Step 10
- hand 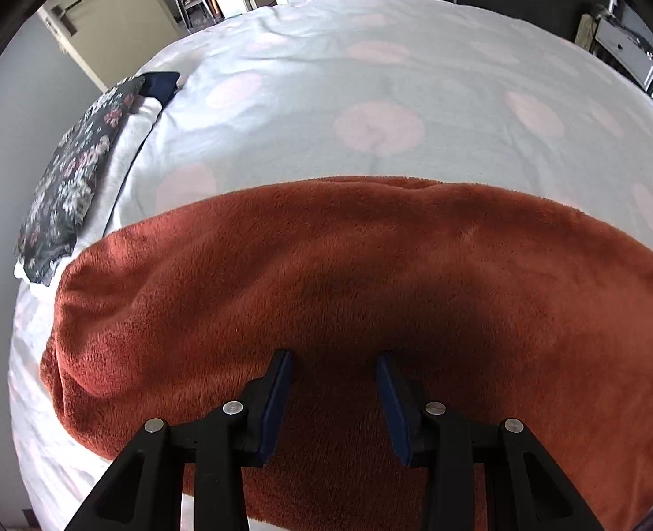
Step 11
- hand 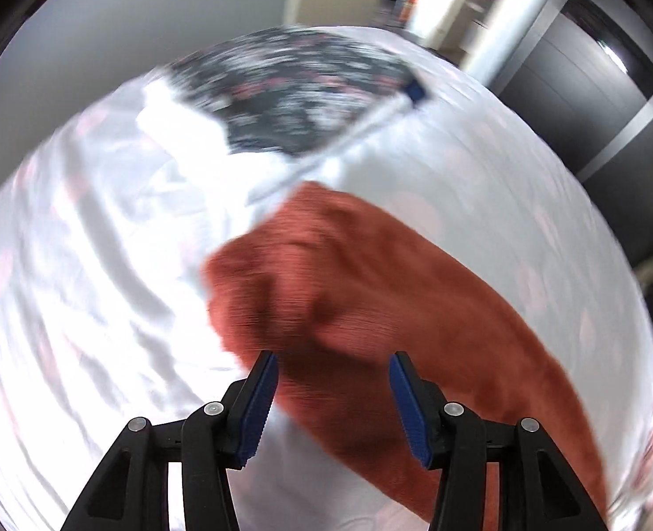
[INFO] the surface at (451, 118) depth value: 388 mm
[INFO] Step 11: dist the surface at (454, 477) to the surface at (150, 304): 232 mm
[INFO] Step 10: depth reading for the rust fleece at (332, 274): 122 mm
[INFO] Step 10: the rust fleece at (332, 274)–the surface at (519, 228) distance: 117 mm
